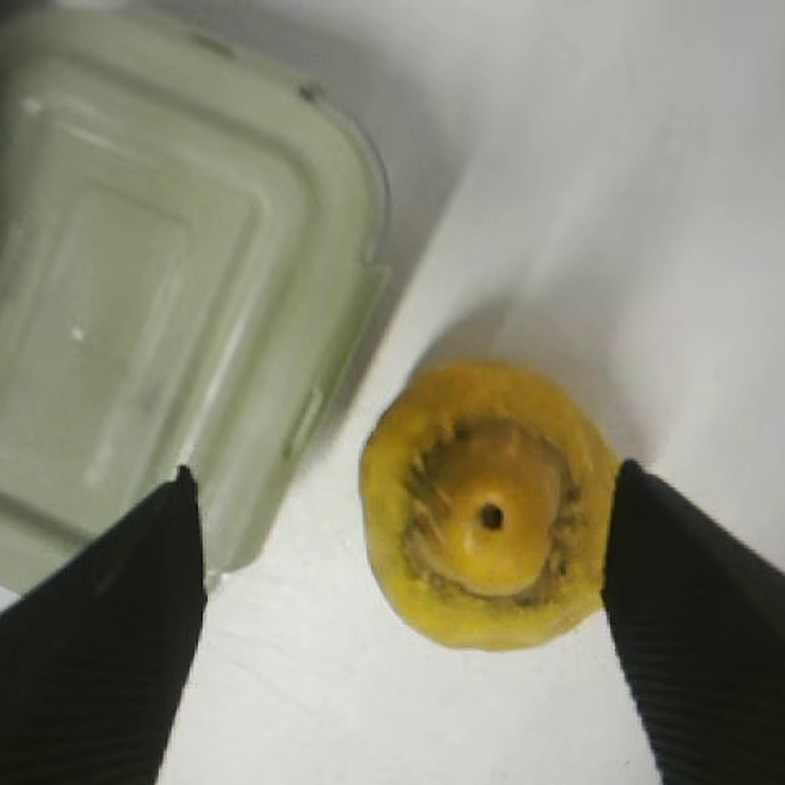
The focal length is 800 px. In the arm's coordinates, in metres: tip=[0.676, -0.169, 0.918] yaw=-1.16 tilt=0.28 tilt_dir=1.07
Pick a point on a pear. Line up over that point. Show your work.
Pear: pixel (489, 499)
Spot straight below the gripper: (439, 437)
Gap right in the picture ≈ 0.012 m
Gap up in the picture ≈ -0.005 m
Picture right, in the arm's axes = (cos(yaw), sin(yaw)) = (cos(-1.16), sin(-1.16)) = (0.399, -0.917)
Picture up, in the arm's axes = (-sin(yaw), cos(yaw)) = (0.917, 0.399)
Move = gap right * picture right + gap up * picture up = 0.012 * (0.399, -0.917) + (-0.005) * (0.917, 0.399) = (0.000, -0.013) m
Goal = tip + move = (0.676, -0.169) + (0.000, -0.013) = (0.676, -0.182) m
Length of the move = sqrt(0.000^2 + (-0.013)^2) = 0.013 m
Lined up before moving (within 0.02 m)? 0.013 < 0.02, so yes
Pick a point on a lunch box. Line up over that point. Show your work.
Lunch box: pixel (98, 327)
Spot straight below the gripper: (439, 437)
Gap right in the picture ≈ -0.076 m
Gap up in the picture ≈ 0.021 m
Picture right, in the arm's axes = (cos(yaw), sin(yaw)) = (cos(-1.16), sin(-1.16)) = (0.399, -0.917)
Picture up, in the arm's axes = (-sin(yaw), cos(yaw)) = (0.917, 0.399)
Move = gap right * picture right + gap up * picture up = -0.076 * (0.399, -0.917) + 0.021 * (0.917, 0.399) = (-0.011, 0.078) m
Goal = tip + move = (0.676, -0.169) + (-0.011, 0.078) = (0.665, -0.091) m
Length of the move = sqrt((-0.011)^2 + 0.078^2) = 0.079 m
Lined up before moving (within 0.02 m)? 0.079 >= 0.02, so no
